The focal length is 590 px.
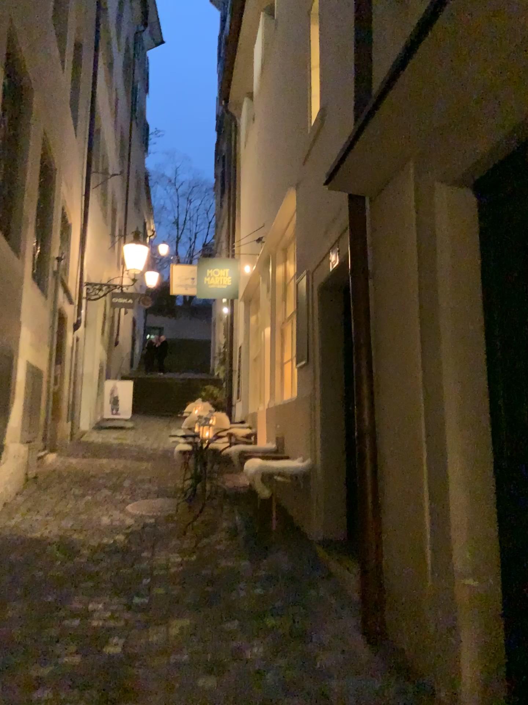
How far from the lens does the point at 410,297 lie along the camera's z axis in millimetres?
2590

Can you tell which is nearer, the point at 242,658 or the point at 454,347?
the point at 454,347

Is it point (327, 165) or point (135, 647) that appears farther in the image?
point (327, 165)

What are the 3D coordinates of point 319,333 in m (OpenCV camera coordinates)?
(0.44, -0.09, 4.58)

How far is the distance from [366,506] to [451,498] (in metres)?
0.69

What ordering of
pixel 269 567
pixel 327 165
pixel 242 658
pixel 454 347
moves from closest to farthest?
pixel 454 347
pixel 242 658
pixel 269 567
pixel 327 165

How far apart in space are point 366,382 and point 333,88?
2.45m

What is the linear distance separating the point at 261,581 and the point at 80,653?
125 cm

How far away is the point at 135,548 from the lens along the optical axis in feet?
14.3

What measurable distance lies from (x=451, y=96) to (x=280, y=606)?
2678mm

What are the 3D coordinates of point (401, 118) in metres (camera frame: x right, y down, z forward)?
(0.54, -0.88, 2.30)

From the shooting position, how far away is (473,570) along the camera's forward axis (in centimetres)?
216

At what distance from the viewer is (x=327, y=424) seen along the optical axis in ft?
14.6

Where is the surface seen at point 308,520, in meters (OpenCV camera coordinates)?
(0.34, 1.34, 4.47)

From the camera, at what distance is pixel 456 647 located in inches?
83.6

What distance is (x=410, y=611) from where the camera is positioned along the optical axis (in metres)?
2.54

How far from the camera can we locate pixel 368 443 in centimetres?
291

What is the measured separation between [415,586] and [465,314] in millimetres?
1168

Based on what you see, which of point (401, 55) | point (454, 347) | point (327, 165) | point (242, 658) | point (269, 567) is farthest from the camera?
point (327, 165)

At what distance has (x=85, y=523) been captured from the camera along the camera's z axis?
4.88 metres

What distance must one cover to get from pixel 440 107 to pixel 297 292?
281 centimetres

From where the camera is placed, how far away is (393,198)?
2.80m

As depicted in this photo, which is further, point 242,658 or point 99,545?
point 99,545
